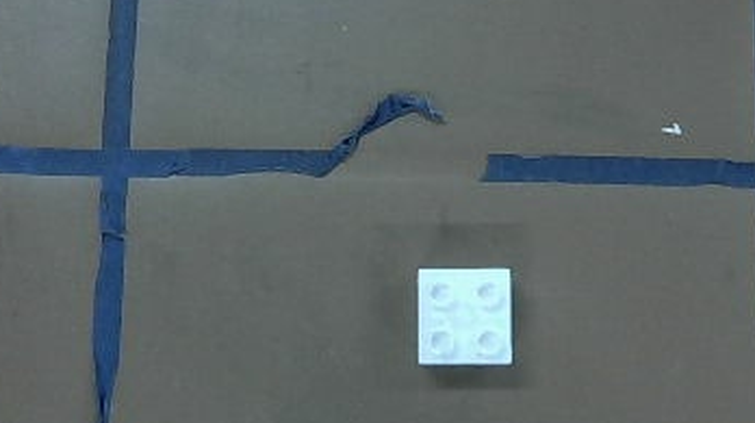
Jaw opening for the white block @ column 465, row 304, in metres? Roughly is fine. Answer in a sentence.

To fit around the white block @ column 465, row 304, the fingers should spread 0.03 m.

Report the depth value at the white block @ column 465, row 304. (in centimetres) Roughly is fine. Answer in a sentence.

Along the camera's viewing axis, the white block @ column 465, row 304 is 34 cm out.

